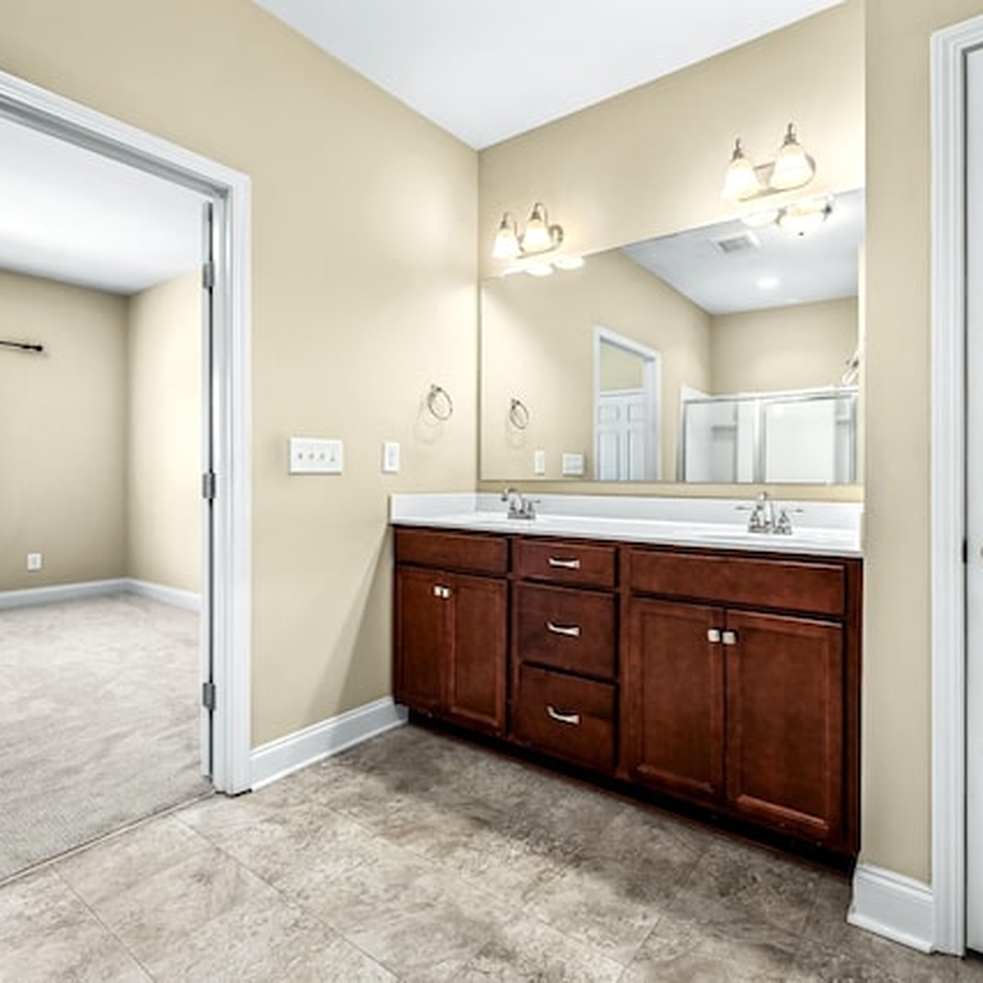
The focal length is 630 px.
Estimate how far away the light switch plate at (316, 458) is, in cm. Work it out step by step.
Opposite edges: (289, 456), (343, 456)
Real size: about 19.8 cm
Apparent size = 343 - 289 = 54 px
Depth = focal length * real size / apparent size = 630 * 19.8 / 54 = 231.0 cm
